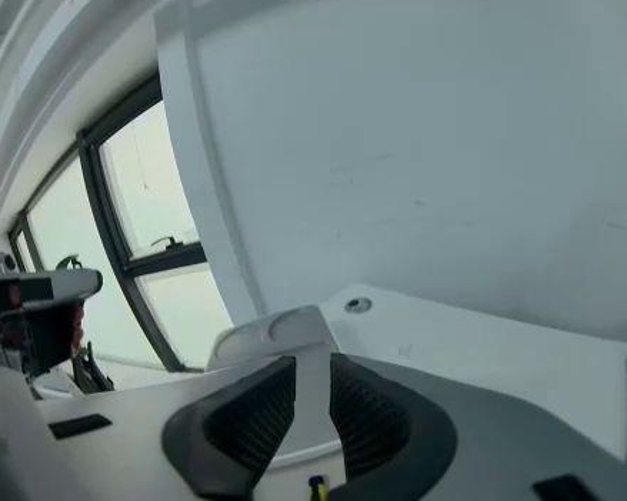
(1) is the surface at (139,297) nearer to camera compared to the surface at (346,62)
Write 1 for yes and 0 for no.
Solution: 0
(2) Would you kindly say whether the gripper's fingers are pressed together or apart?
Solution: They are apart.
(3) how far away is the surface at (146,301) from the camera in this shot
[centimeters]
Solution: 116.7 cm
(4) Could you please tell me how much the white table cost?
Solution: The photo can't show that.
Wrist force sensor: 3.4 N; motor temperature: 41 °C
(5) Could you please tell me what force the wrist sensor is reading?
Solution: The wrist force sensor reads 3.4 N.
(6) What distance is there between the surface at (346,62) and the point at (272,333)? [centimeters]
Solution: 64.8 cm
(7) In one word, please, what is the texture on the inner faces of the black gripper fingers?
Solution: Ridged
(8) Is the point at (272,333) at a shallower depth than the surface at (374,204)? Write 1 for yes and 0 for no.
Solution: 1
